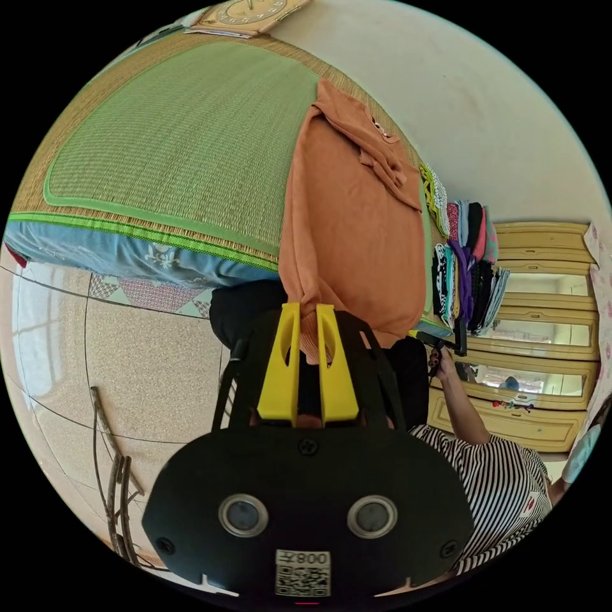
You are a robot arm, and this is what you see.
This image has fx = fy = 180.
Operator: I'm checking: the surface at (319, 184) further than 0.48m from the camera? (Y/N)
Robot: N.
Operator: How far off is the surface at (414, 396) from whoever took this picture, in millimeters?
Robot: The surface at (414, 396) sits about 490mm away.
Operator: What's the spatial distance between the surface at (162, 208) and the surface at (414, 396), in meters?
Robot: Looks like 0.753m.
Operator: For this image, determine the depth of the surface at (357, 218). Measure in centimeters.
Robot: The camera is 37.6cm from the surface at (357, 218).
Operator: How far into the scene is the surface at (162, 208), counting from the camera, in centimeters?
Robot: It's about 16.1cm away.
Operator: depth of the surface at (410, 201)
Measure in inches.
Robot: Somewhere near 20.7in.
